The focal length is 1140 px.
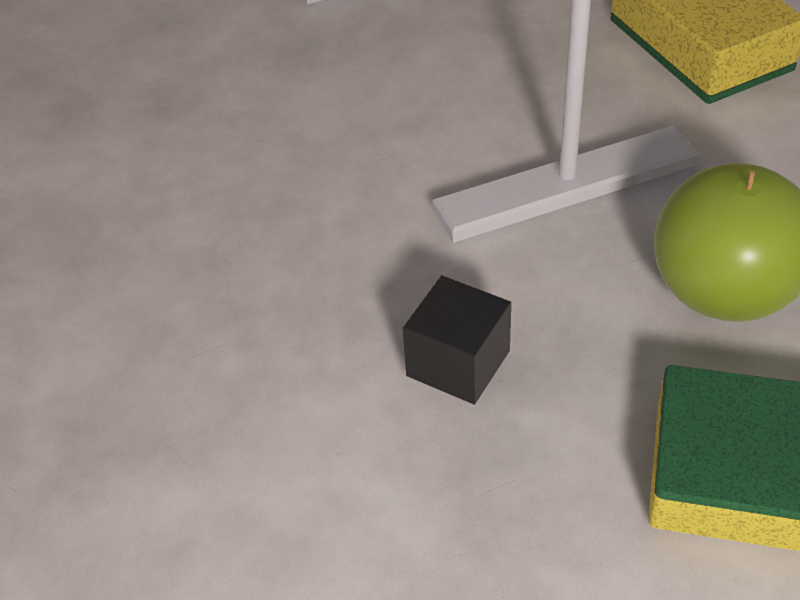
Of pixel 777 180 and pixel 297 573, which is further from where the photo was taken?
pixel 777 180

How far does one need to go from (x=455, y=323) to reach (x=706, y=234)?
0.428 feet

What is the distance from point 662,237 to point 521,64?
8.93 inches

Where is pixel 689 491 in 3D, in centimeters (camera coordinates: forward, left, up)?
(50.3, -12.7, -8.4)

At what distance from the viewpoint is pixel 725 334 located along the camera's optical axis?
23.70 inches

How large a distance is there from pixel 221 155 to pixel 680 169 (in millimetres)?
282

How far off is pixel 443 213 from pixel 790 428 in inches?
9.12

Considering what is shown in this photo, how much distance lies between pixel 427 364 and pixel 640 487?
0.120 m

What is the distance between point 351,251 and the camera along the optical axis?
2.155 ft

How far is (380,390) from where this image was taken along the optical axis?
589 millimetres

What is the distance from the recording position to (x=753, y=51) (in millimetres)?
712

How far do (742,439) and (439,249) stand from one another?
0.211m

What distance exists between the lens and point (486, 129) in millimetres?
723

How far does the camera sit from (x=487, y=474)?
1.809 ft

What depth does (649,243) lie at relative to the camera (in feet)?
2.129

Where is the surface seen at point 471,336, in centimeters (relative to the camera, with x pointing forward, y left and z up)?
(55.8, -3.5, -1.8)

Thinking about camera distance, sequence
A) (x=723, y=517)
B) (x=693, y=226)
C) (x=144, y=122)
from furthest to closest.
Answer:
(x=144, y=122), (x=693, y=226), (x=723, y=517)

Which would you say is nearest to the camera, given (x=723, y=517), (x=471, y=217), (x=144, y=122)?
(x=723, y=517)

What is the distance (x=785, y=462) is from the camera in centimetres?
51.0

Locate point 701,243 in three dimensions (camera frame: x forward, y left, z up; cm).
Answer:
(56.2, -14.8, 2.8)

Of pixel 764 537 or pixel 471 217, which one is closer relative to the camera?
pixel 764 537

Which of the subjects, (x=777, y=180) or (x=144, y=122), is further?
(x=144, y=122)

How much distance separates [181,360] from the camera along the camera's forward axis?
609mm
